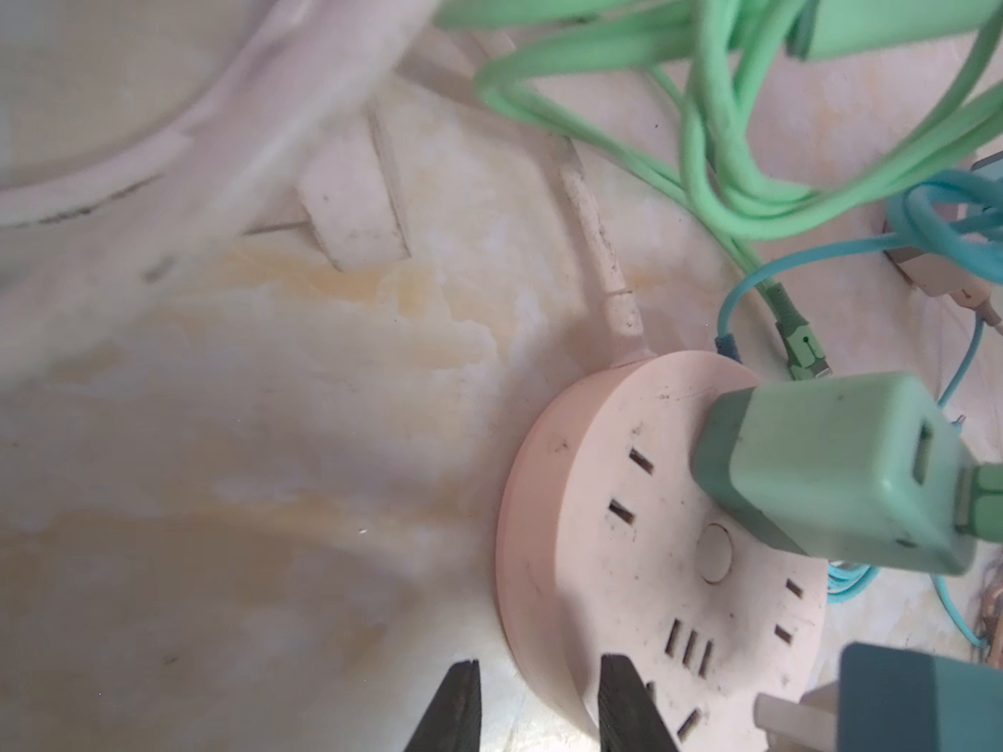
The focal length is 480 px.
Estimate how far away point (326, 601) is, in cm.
10.4
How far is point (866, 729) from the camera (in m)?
0.08
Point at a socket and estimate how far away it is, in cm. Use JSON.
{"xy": [632, 570], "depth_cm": 11.1}
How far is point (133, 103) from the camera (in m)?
0.09
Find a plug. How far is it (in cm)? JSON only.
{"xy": [834, 461], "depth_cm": 9.4}
